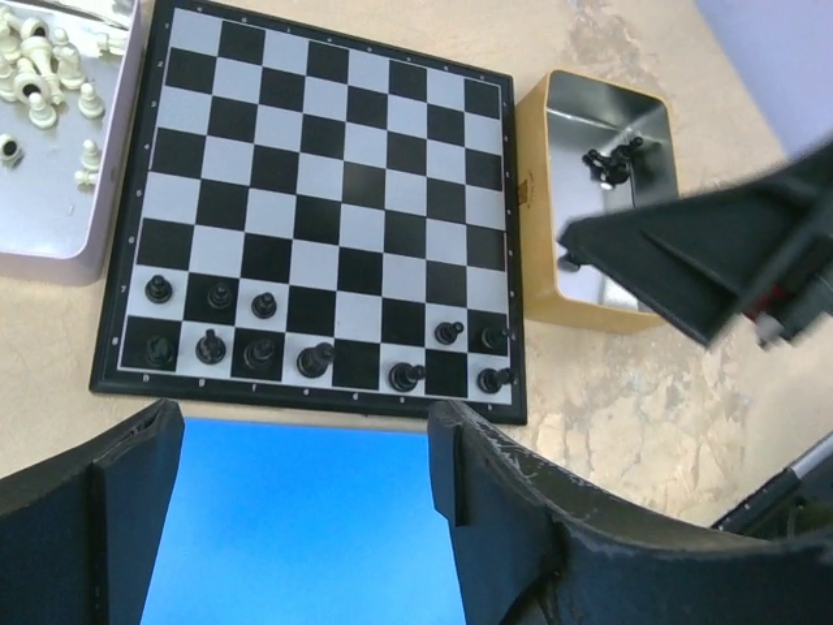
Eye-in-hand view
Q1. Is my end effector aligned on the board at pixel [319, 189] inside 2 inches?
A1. no

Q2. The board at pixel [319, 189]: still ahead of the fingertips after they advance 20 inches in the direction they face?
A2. no

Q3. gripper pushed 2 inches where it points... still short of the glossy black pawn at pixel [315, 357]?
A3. yes

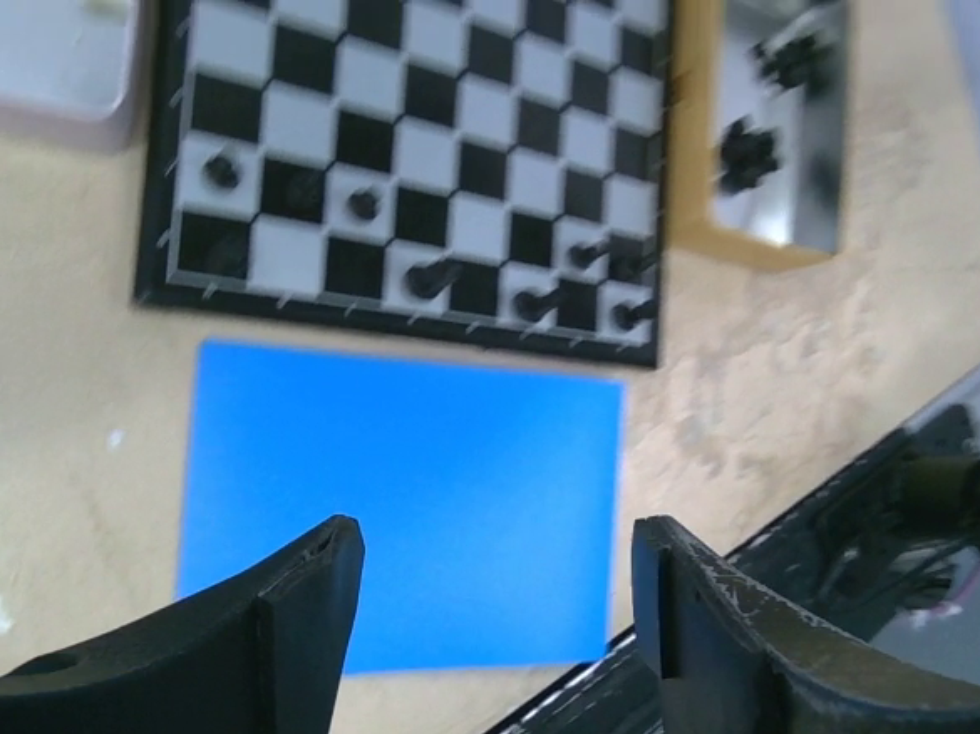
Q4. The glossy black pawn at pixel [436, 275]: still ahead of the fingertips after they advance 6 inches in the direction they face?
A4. yes

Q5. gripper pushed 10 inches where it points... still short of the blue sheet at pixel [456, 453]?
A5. no

